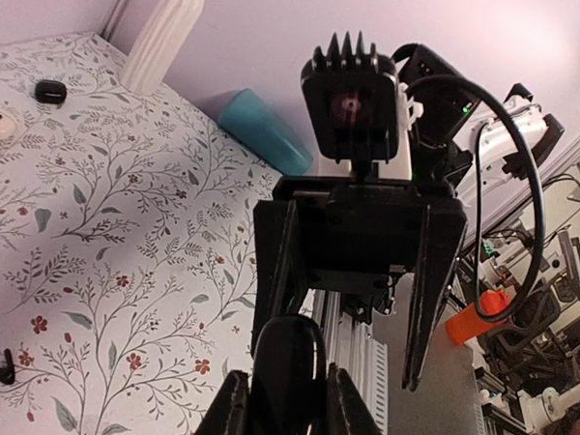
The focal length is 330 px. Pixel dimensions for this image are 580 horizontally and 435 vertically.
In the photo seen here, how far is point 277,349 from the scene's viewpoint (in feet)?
0.297

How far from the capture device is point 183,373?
11.47 inches

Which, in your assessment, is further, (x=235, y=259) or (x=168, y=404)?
(x=235, y=259)

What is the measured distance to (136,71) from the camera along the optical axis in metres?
0.516

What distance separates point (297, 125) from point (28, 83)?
53.5 centimetres

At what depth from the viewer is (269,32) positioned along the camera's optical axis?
604 mm

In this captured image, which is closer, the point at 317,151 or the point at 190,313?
the point at 190,313

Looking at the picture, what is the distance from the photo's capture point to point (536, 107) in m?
0.335

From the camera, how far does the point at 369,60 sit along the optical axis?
106 millimetres

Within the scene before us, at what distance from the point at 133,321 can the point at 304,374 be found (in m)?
0.270

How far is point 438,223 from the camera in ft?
0.469

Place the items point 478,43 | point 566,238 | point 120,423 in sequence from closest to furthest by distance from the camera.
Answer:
point 120,423
point 478,43
point 566,238

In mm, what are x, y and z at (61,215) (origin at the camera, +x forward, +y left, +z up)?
(307, 255, 3)

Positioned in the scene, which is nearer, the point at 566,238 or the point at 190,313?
the point at 190,313

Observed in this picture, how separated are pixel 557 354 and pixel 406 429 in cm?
279.1

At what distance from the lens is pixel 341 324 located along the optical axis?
0.500 metres

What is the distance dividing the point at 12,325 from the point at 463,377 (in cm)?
83.4

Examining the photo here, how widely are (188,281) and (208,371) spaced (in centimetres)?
11.0

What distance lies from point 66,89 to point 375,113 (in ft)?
1.613

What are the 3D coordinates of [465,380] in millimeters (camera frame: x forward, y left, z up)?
(636, -413, -382)

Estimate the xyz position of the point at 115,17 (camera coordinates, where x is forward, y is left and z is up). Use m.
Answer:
(0.606, 0.411, 0.472)

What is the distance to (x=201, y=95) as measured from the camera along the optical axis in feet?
2.288

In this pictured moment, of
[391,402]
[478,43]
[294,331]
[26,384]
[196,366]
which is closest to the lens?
[294,331]
